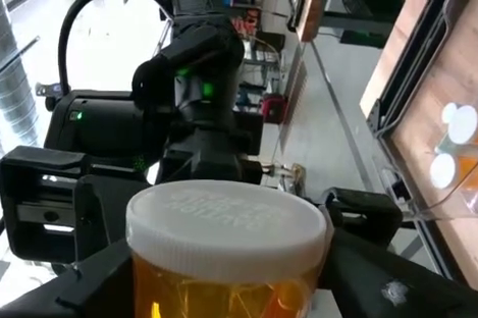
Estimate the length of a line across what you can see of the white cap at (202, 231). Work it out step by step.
Physical size ~ 5.1 cm
Edge pixels: (127, 231), (327, 231)
Size in the image = 327 - 127 = 200 px
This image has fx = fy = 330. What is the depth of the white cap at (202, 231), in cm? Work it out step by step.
Distance = focal length * physical size / size in the image = 330 * 5.1 / 200 = 8.4 cm
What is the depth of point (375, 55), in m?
2.606
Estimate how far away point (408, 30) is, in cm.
62.7
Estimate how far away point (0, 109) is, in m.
3.009
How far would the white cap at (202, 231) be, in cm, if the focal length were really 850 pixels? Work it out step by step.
Distance = focal length * physical size / size in the image = 850 * 5.1 / 200 = 21.7 cm
